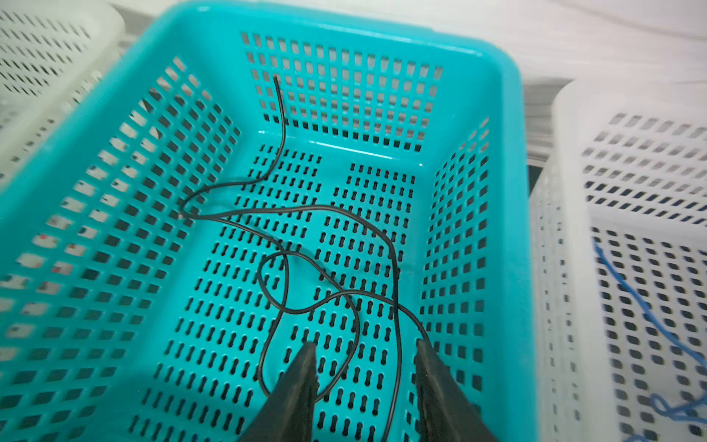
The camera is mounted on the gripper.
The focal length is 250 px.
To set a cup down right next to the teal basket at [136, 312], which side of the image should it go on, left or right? left
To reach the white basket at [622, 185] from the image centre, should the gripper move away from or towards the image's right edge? towards
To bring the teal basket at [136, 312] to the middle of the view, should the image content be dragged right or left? right
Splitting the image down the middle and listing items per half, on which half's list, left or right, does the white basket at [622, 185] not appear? left
